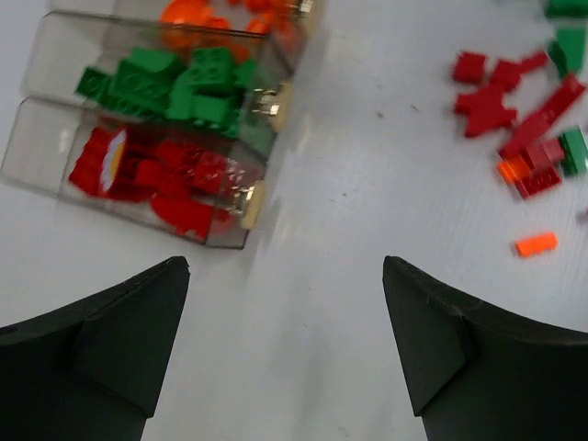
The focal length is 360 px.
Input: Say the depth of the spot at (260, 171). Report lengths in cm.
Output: 30.5 centimetres
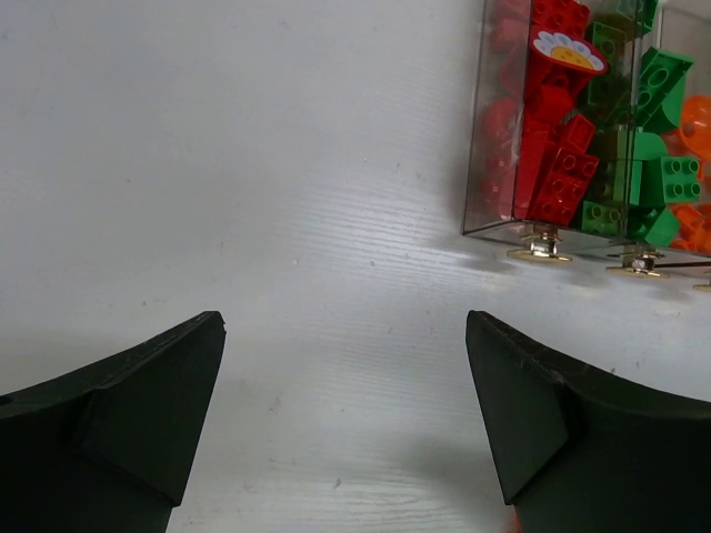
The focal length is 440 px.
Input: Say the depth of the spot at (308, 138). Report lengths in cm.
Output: 27.7 centimetres
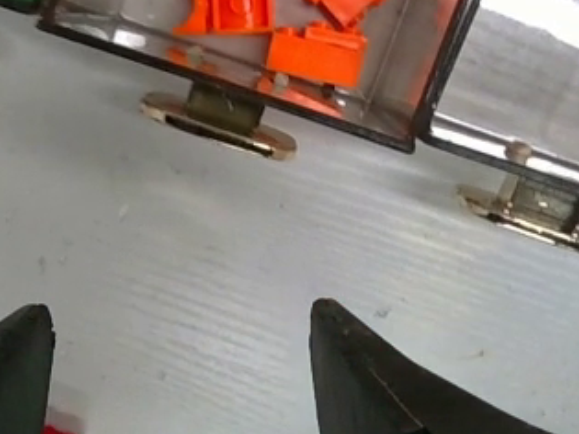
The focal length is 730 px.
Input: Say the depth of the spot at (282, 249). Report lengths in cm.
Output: 21.8 centimetres
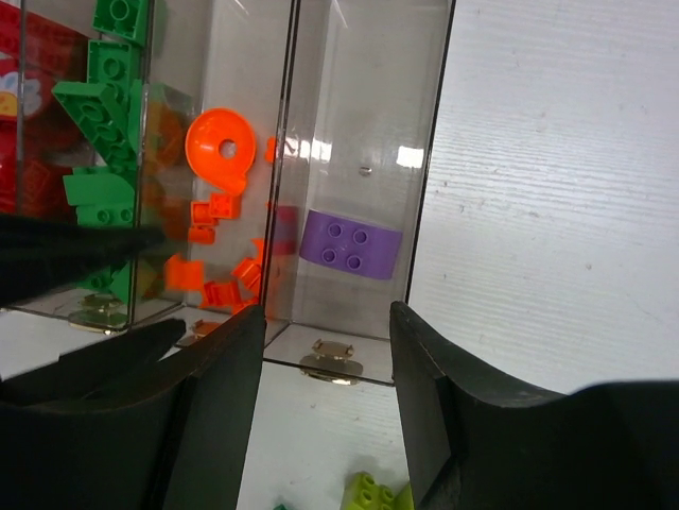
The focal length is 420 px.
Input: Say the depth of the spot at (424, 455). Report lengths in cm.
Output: 8.5 centimetres
